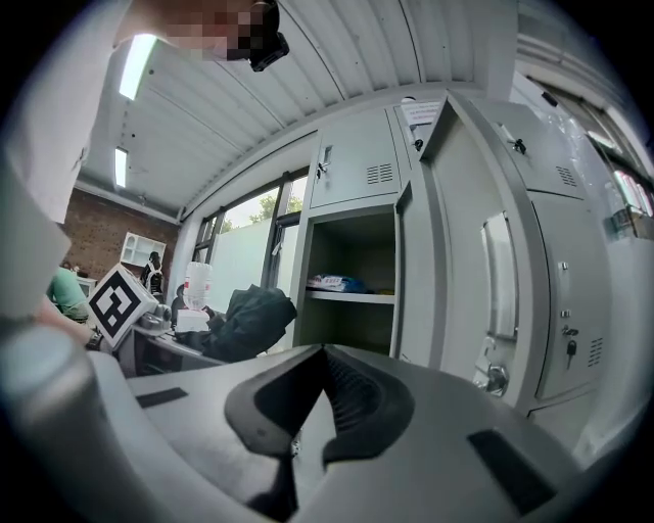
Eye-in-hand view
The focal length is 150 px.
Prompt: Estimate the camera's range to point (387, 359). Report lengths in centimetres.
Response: 8.5 cm

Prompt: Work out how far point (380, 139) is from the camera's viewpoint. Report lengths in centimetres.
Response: 38.5 cm

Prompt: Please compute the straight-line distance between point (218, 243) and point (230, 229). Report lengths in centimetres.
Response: 36.8 cm

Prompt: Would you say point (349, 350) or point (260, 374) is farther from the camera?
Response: Point (349, 350)

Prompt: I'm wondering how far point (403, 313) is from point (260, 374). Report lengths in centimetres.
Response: 27.6 cm

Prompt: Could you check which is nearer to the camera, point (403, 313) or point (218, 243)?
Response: Point (403, 313)

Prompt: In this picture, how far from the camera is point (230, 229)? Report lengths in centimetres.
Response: 223.9 cm

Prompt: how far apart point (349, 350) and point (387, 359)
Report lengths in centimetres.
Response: 2.6 cm

